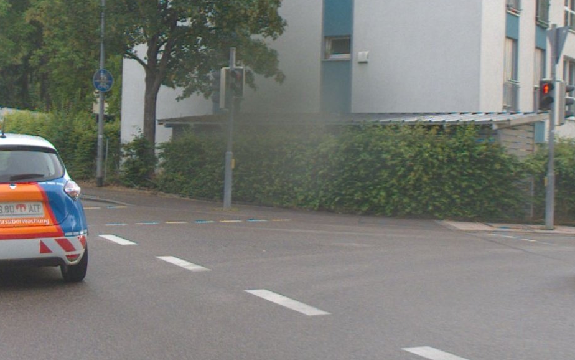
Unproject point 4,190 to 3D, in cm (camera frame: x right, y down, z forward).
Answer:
(-336, 13, 1171)

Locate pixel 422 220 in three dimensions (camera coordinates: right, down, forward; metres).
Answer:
(2.93, 0.83, 22.31)

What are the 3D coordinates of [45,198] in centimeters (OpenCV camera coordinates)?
(-238, 18, 978)

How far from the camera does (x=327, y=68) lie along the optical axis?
3081cm

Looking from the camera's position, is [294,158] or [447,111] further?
[447,111]

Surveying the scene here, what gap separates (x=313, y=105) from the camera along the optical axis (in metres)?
31.0

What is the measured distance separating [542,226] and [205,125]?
32.4 ft

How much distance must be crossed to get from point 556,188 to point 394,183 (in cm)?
347

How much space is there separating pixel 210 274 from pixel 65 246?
2.25 metres

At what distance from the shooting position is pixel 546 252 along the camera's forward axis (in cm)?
1606

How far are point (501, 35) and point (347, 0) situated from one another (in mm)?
4609

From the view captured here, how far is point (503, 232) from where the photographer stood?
20.5 meters

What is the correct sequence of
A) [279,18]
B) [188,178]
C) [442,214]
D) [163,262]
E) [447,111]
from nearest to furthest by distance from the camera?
[163,262] < [442,214] < [188,178] < [447,111] < [279,18]

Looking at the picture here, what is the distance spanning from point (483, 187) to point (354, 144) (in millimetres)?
3026

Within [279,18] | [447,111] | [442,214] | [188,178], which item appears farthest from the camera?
[279,18]

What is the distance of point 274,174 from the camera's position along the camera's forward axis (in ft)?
78.7

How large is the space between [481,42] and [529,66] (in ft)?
13.0

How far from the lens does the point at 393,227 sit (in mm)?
20381

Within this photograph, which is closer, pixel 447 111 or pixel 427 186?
pixel 427 186

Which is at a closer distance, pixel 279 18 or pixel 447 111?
pixel 447 111

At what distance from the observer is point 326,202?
2354cm

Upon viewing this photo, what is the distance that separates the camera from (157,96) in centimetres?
3419

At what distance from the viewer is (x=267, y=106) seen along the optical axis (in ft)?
105
